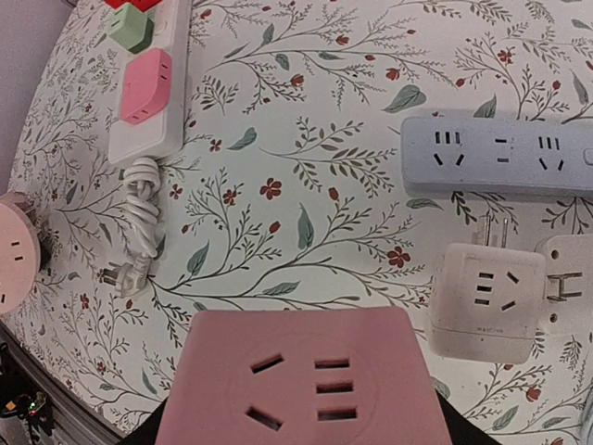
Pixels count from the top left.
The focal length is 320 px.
Measured from the camera, the surface at (180, 64) is 27.2 cm away.
Measured from the camera, the surface at (45, 247) is 33.7 cm away.
Seen from the camera, the surface at (63, 404) lies at a depth of 29.7 cm.
The surface at (217, 39) lies at roughly 28.1 cm from the camera.
distance from the surface at (180, 64) to the surface at (45, 247) is roughly 30.5 cm
The distance of the surface at (122, 297) from the surface at (217, 39) is about 26.7 cm.
The depth of the surface at (507, 354) is 12.4 cm.
From the camera, the surface at (122, 297) is more distant than the surface at (557, 103) by 7.7 cm.
